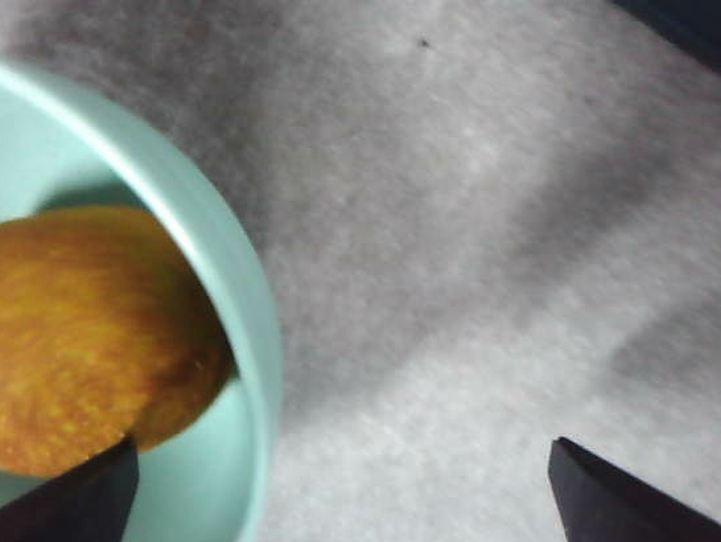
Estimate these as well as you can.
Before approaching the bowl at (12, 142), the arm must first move 7.7 cm left and 6.0 cm up.
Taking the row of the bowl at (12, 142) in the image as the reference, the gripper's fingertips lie below it.
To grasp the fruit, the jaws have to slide left.
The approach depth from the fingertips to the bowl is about 3.9 cm.
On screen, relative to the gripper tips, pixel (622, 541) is lower.
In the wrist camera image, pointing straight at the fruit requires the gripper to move up.
